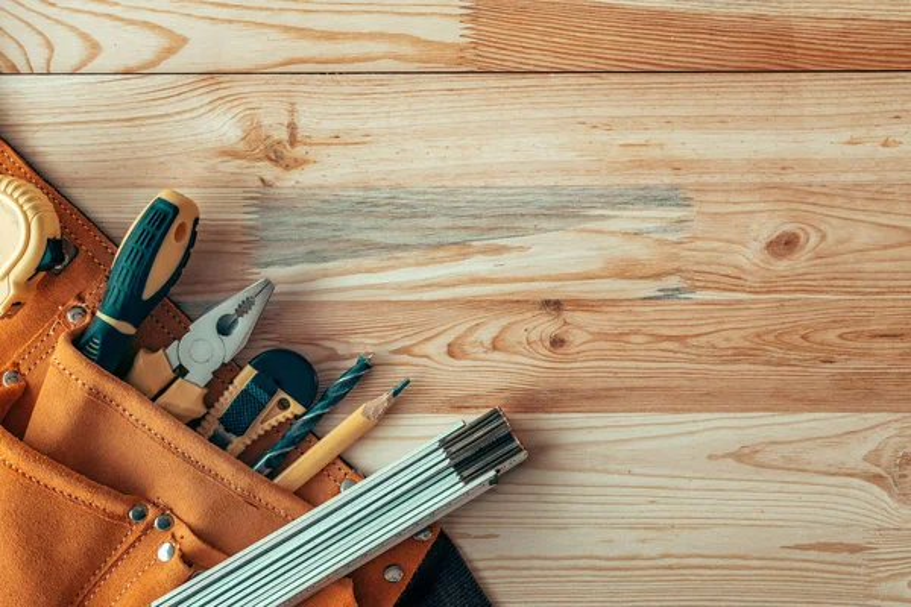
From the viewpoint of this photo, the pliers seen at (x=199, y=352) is 84.8 cm away.
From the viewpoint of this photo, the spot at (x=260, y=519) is 84.7 cm away.
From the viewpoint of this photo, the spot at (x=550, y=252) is 87.7 cm away.
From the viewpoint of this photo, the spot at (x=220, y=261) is 87.8 cm away.
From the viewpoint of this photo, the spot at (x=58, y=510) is 82.3 cm away.
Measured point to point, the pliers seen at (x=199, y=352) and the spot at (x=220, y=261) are 6.1 cm apart.
